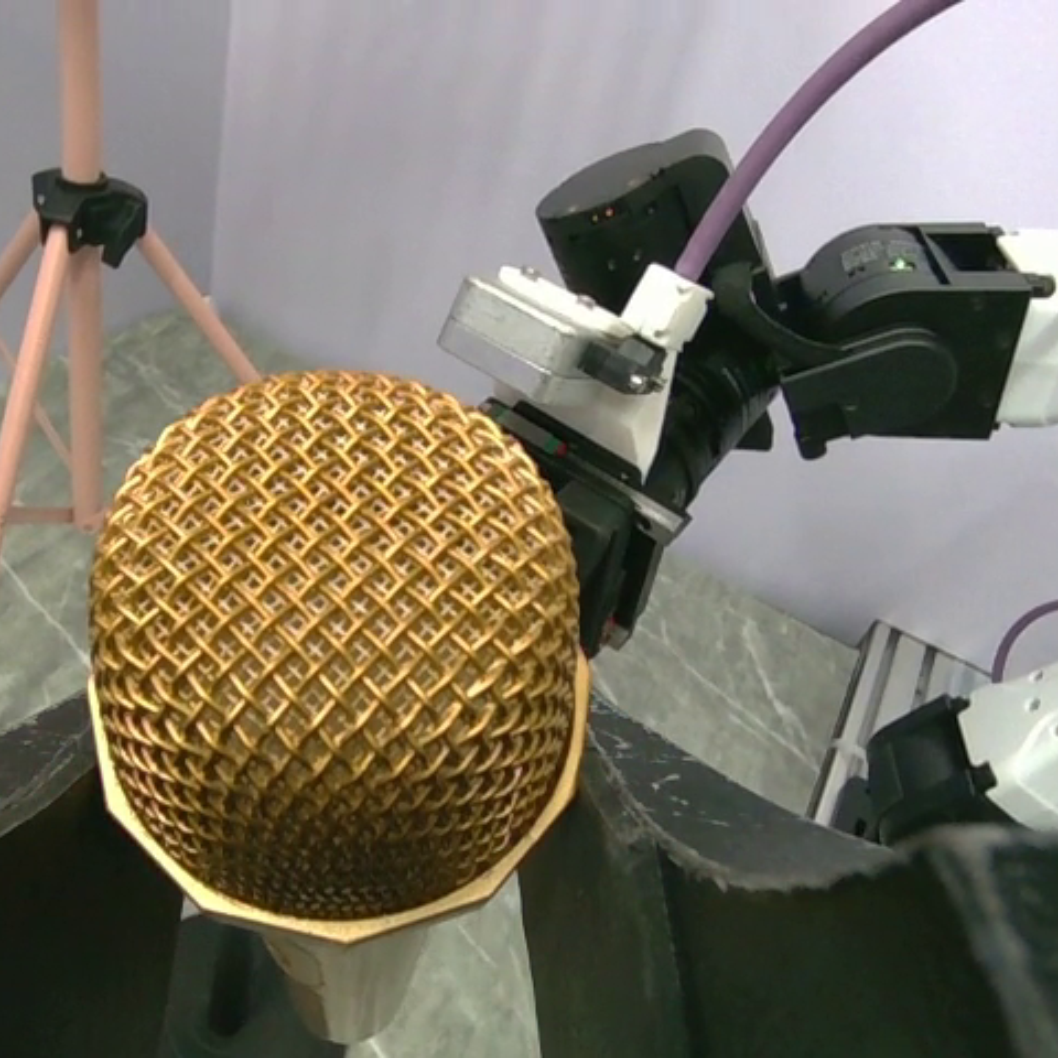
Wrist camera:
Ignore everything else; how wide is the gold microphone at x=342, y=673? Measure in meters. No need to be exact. 0.05 m
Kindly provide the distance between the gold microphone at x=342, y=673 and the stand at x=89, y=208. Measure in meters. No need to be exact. 0.47 m
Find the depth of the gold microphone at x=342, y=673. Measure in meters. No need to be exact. 0.08 m
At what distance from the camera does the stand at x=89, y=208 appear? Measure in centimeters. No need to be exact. 48 cm
